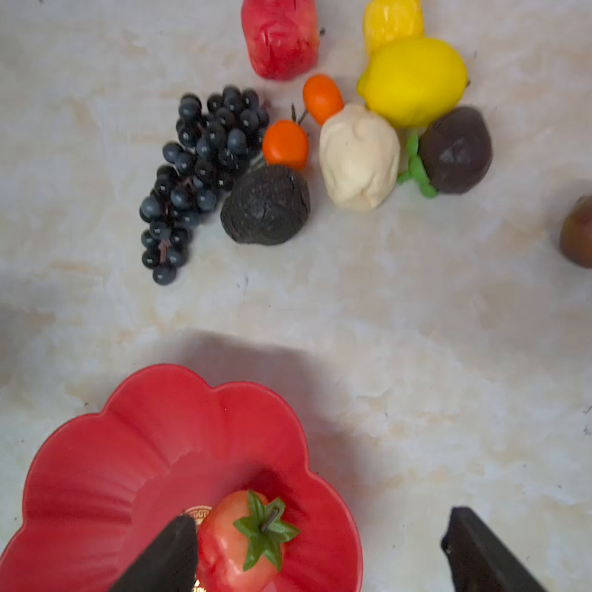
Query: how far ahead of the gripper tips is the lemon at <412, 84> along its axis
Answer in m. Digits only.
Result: 0.283
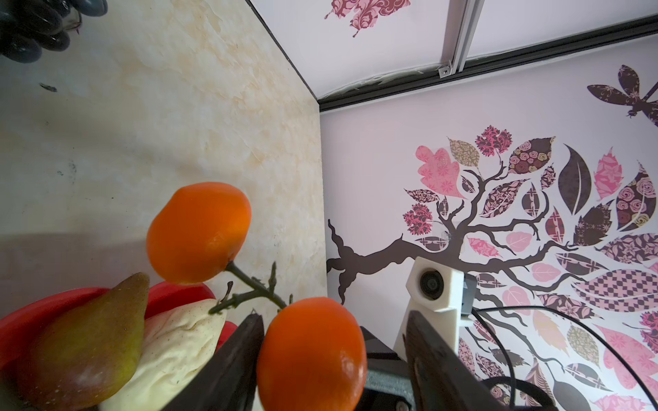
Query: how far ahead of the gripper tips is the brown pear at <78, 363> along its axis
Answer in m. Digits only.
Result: 0.008
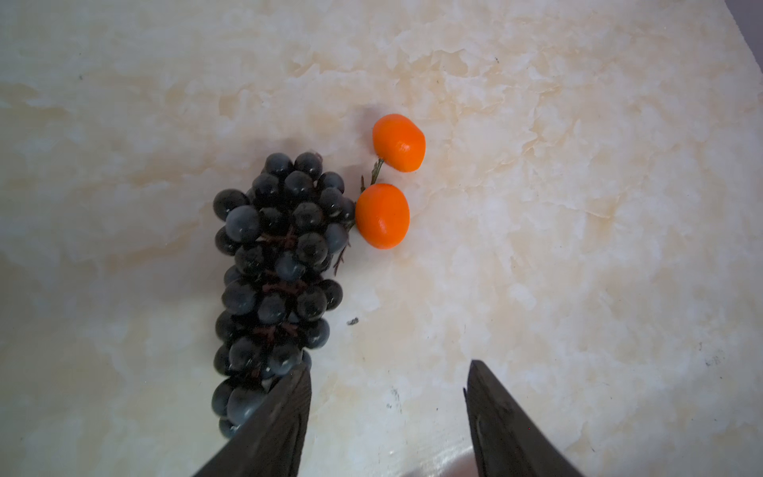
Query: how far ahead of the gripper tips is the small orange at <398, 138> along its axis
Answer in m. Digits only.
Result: 0.129
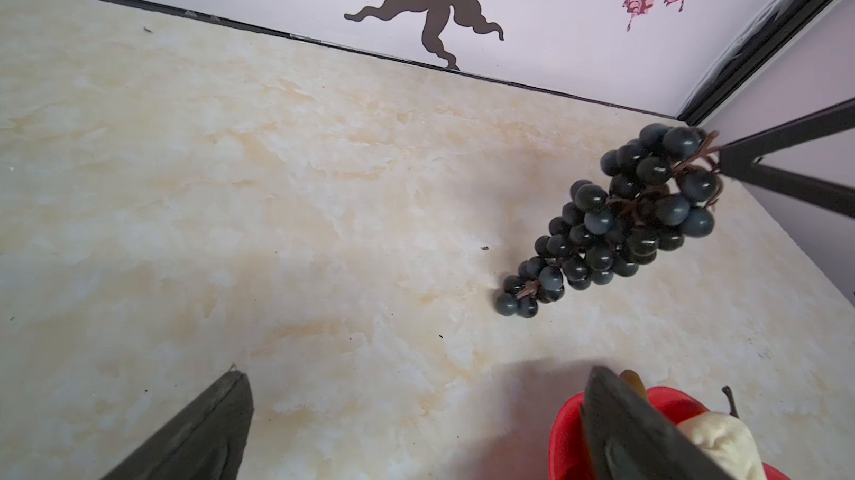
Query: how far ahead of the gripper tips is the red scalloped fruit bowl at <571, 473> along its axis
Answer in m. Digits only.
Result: 0.061
